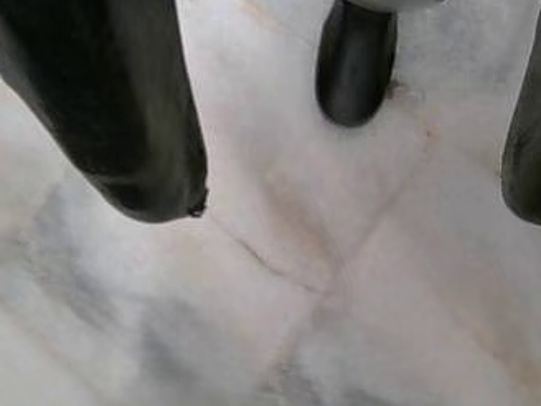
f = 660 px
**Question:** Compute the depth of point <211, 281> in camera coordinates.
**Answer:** 66.7 cm

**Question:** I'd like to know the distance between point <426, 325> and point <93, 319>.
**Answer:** 33.8 cm

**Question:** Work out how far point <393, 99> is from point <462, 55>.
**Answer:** 8.2 cm

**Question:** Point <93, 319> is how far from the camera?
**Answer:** 66.8 cm

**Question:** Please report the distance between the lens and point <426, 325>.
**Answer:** 66.9 cm

